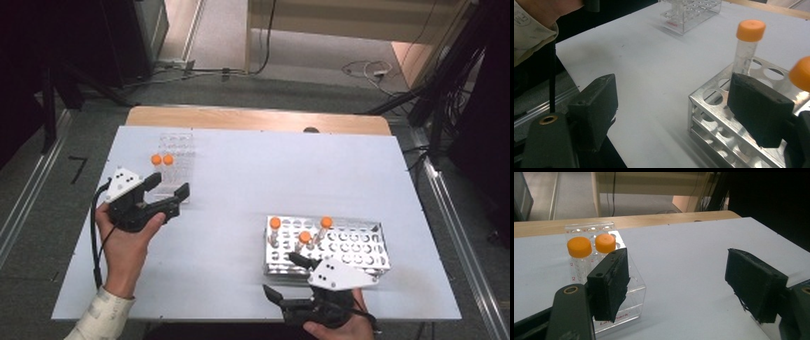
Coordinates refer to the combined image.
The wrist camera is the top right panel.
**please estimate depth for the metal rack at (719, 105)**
13.9 cm

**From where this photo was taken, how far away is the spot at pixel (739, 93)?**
8.8 cm

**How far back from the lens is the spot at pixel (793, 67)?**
9.2 cm

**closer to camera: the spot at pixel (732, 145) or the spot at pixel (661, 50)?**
the spot at pixel (732, 145)

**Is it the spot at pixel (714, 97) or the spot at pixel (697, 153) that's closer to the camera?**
the spot at pixel (714, 97)

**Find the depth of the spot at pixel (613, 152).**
19.3 cm

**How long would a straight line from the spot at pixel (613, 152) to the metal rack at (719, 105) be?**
14.4 cm

